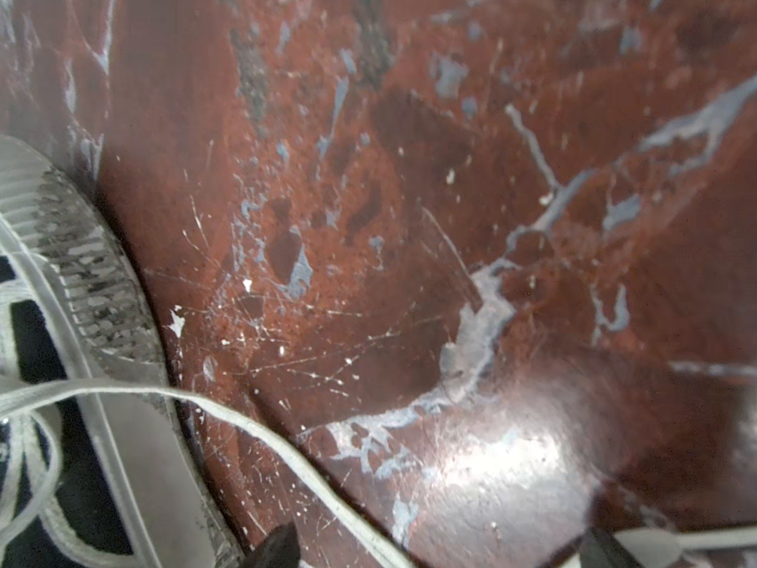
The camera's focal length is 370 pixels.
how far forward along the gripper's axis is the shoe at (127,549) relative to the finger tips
Roughly 3.4 centimeters.
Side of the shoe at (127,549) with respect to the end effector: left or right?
Left.
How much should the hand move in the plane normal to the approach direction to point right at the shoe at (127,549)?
Left 11.9 centimeters; down 5.0 centimeters.
